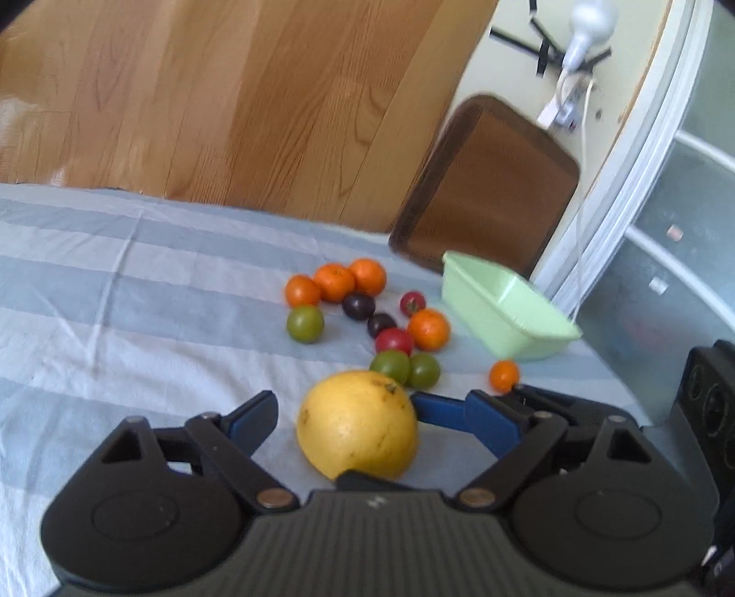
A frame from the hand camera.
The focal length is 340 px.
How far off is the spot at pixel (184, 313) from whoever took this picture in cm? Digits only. 21.8
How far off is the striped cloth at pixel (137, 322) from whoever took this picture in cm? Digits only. 18.9
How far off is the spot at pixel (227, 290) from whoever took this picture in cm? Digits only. 26.3
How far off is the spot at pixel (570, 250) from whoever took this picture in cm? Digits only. 71.1
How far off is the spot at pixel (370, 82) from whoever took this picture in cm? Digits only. 39.3
